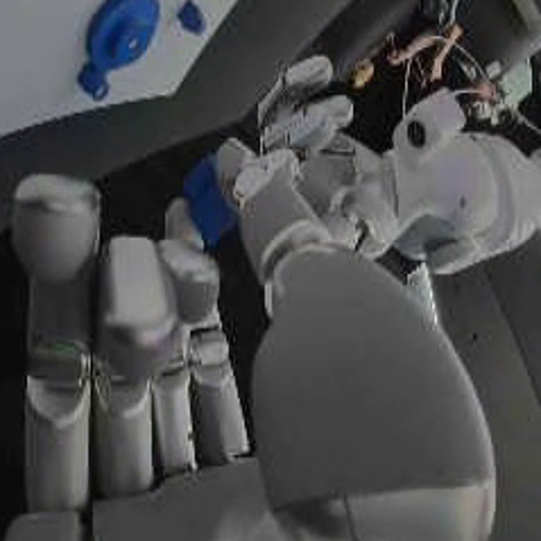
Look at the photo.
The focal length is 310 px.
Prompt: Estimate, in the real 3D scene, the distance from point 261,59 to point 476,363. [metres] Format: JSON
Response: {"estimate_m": 2.142}

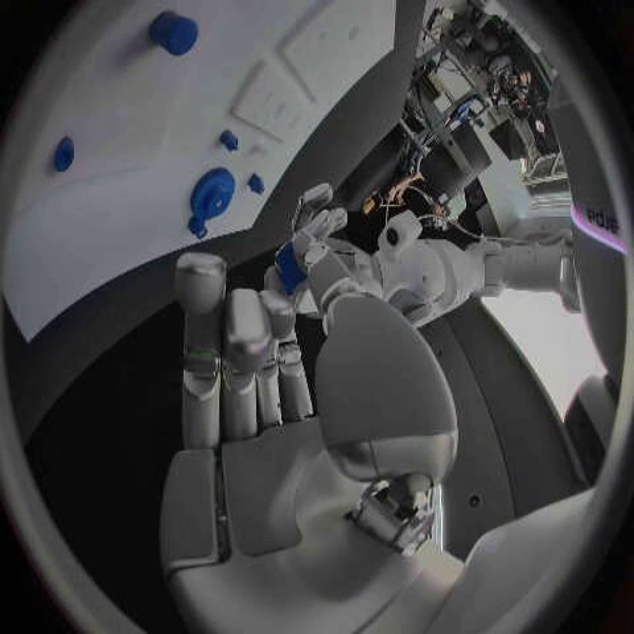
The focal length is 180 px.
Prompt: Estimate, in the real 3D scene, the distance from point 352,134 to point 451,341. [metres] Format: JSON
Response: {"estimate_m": 2.319}

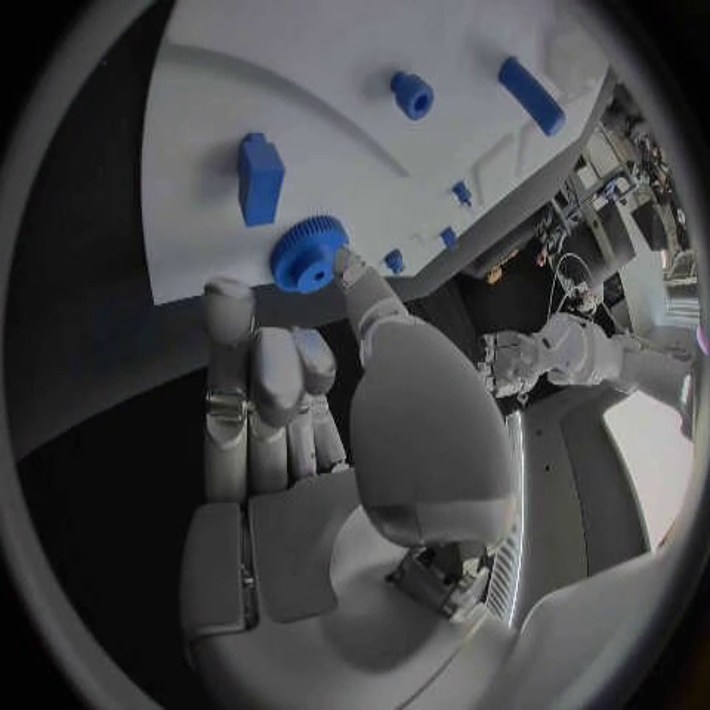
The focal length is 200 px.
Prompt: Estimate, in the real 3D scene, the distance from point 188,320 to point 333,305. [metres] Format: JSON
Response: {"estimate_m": 0.200}

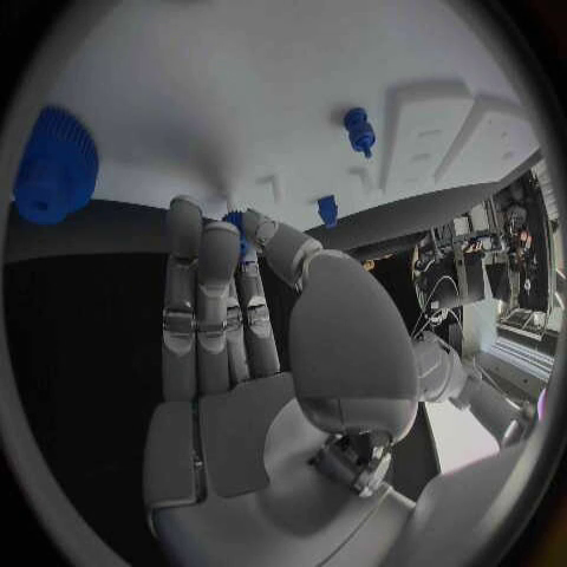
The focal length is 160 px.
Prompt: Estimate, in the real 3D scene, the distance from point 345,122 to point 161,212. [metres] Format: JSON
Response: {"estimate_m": 0.155}

